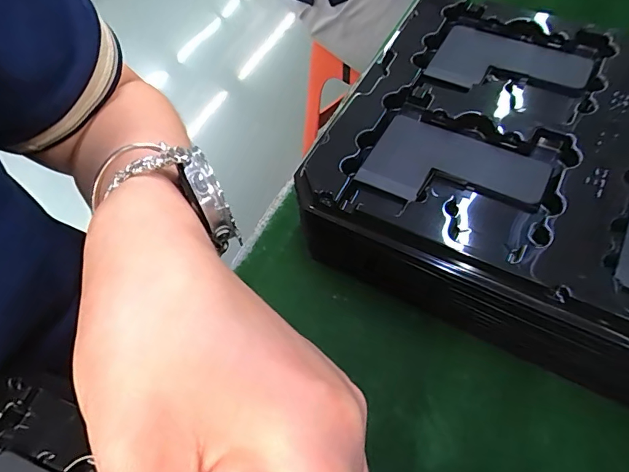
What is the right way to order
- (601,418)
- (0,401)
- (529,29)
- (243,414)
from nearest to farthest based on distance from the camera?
1. (243,414)
2. (0,401)
3. (601,418)
4. (529,29)

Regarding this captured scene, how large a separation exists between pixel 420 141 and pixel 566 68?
0.381ft

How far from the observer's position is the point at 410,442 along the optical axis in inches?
9.23

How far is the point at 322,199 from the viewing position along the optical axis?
0.24 m

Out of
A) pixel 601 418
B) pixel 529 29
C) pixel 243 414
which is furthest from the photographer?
pixel 529 29

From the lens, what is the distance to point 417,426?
0.778 feet

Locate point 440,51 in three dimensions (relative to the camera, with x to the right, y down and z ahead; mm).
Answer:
(87, -127, 303)

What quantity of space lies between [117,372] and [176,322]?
18 mm

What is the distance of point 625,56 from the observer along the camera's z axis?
10.83 inches

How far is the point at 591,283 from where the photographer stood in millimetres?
203

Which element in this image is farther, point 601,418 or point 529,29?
point 529,29

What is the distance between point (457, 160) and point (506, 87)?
0.210 ft

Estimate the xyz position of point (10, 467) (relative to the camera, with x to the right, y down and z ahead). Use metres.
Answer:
(-0.127, 0.097, 0.184)

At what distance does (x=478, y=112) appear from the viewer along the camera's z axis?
0.853 ft

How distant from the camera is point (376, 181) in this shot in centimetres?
25.0

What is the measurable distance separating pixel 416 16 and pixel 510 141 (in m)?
0.13

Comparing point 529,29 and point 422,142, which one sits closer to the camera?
point 422,142

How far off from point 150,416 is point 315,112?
104.9 cm

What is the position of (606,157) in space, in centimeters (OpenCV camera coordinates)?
(15.9, -4.3, 23.9)

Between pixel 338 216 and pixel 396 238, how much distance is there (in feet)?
0.11

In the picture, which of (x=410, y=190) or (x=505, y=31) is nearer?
(x=410, y=190)

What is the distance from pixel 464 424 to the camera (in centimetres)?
23.7

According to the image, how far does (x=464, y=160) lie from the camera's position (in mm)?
252
